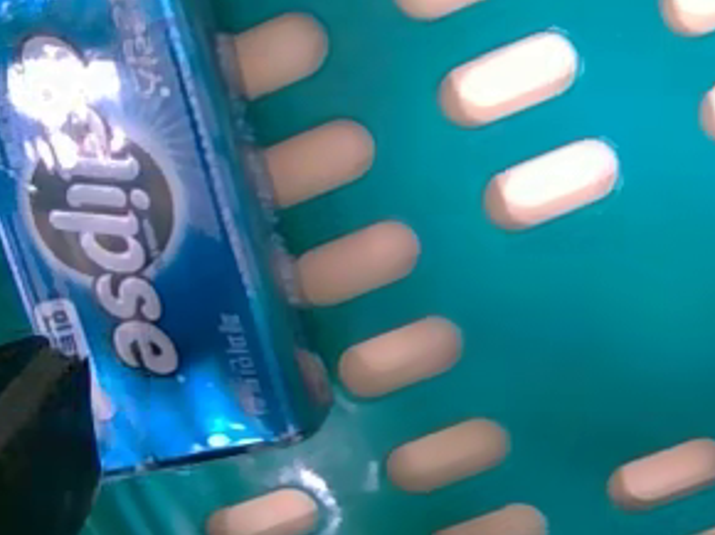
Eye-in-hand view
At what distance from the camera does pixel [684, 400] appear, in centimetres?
That's 15.6cm.
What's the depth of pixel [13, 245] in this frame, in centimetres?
Roughly 15.1cm from the viewpoint.
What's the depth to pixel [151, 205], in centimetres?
Depth: 14.5cm.
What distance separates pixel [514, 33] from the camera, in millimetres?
The depth is 146mm.
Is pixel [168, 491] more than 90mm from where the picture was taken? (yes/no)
yes
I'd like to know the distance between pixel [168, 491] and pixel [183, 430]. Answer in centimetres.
I'd say 3.2cm.
